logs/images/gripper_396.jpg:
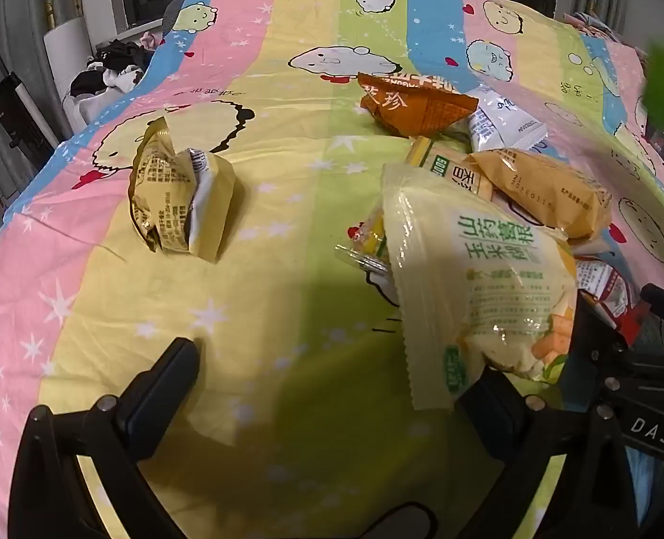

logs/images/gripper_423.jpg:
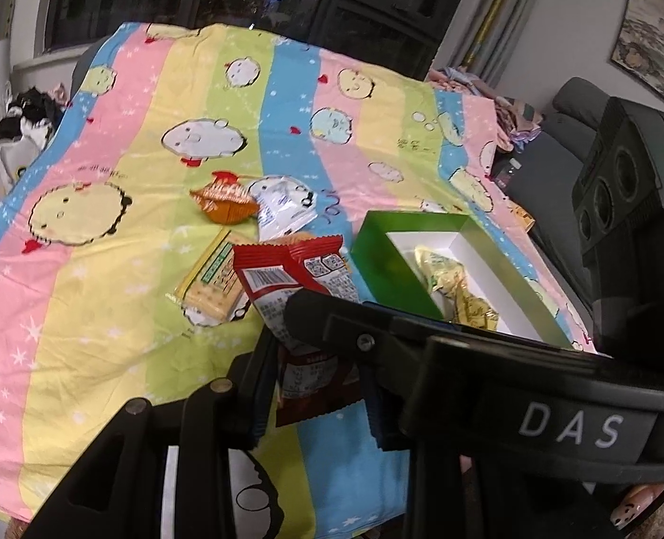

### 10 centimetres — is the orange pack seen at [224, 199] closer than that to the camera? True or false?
False.

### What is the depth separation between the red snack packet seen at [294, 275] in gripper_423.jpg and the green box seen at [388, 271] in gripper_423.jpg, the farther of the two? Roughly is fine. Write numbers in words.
Eighteen centimetres.

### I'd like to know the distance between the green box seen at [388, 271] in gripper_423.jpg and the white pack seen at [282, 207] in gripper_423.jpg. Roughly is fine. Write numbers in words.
Fourteen centimetres.

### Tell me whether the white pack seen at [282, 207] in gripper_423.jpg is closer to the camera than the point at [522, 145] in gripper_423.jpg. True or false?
True.

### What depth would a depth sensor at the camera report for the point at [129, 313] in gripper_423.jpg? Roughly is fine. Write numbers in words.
Twenty-two centimetres.

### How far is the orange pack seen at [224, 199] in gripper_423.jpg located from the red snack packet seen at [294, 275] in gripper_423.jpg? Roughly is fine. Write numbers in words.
Twenty-one centimetres.

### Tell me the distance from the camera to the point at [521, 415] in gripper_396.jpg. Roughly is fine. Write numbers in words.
Six centimetres.

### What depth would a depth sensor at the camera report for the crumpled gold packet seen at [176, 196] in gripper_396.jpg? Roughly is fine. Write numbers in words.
Ten centimetres.

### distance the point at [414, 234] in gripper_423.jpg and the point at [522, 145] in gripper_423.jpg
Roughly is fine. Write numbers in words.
Seventy-five centimetres.

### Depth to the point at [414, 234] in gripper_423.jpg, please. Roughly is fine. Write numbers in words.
Thirty-nine centimetres.

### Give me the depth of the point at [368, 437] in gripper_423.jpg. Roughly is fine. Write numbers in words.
Twenty-one centimetres.

